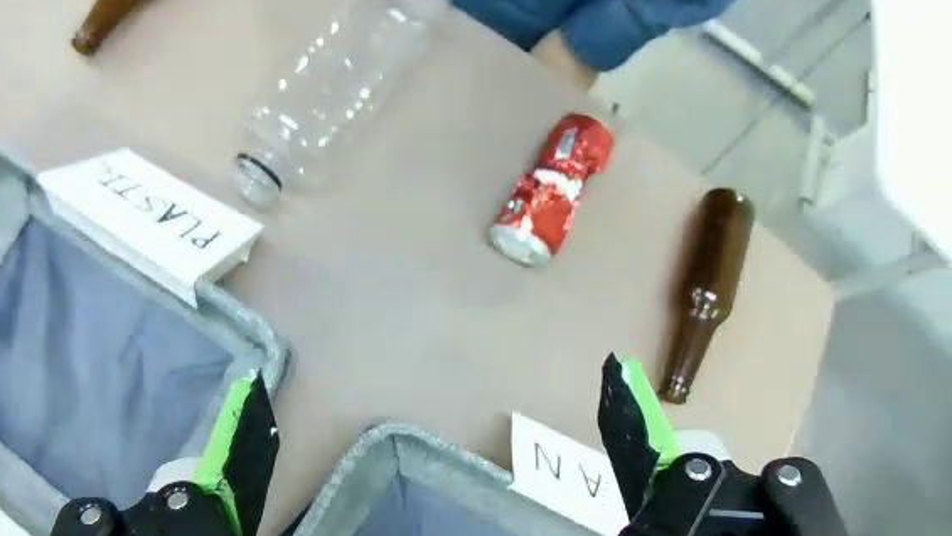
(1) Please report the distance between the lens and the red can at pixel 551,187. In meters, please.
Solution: About 0.459 meters.
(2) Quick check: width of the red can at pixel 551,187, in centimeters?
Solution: Somewhere near 4.8 centimeters.
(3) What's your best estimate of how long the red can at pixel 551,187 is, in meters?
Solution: 0.134 meters, roughly.
